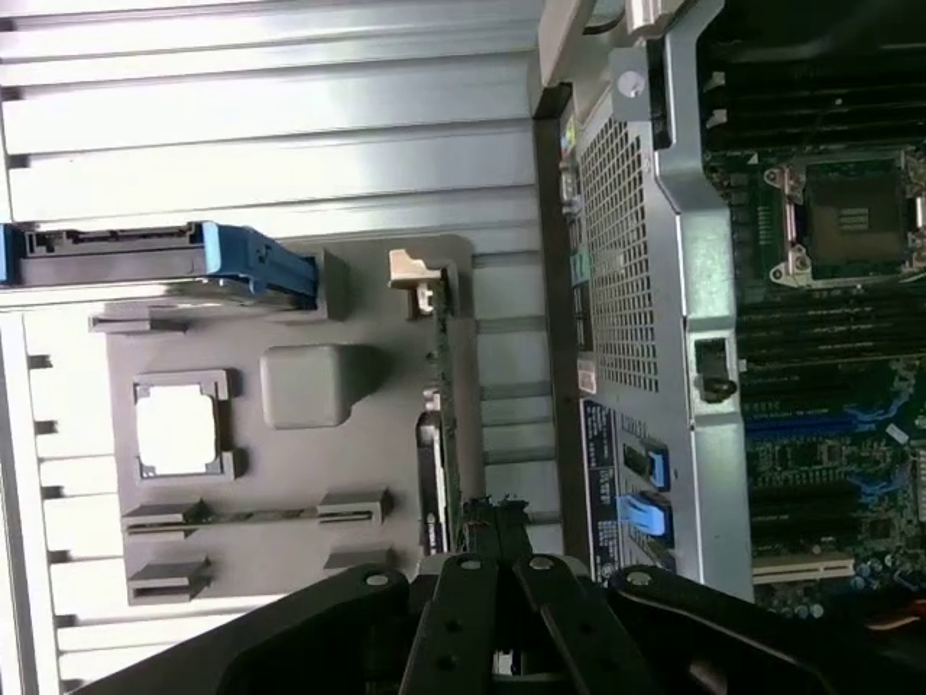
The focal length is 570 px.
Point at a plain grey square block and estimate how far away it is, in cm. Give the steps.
Pixel: (313, 384)
Edge pixels: (319, 344), (323, 425)
Size in pixels = √((323 − 319)² + (425 − 344)²) = 81 px
Real size ≈ 2.8 cm
Depth = focal length × real size ÷ size in pixels = 570 × 2.8 ÷ 81 = 19.7 cm
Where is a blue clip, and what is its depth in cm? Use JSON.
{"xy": [239, 252], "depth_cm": 18.5}
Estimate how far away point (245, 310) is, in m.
0.281
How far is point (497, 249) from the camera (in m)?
0.339
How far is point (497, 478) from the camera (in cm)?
34.5
